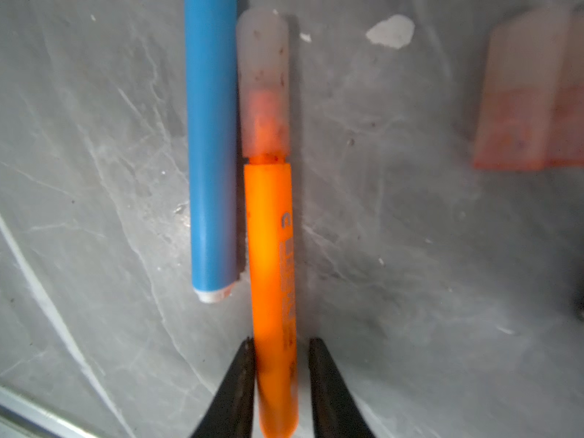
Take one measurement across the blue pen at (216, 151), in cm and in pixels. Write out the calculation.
Actual span ≈ 1.5 cm
Opposite edges: (188, 151), (237, 151)
Span in pixels = 237 - 188 = 49 px
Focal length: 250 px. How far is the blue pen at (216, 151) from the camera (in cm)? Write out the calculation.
Distance from the camera = focal length × actual span / span in pixels = 250 × 1.5 / 49 = 7.7 cm
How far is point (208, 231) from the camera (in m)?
0.077
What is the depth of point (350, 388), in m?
0.098
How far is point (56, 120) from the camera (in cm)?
9.1
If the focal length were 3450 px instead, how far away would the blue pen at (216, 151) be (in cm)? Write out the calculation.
Distance from the camera = focal length × actual span / span in pixels = 3450 × 1.5 / 49 = 105.6 cm
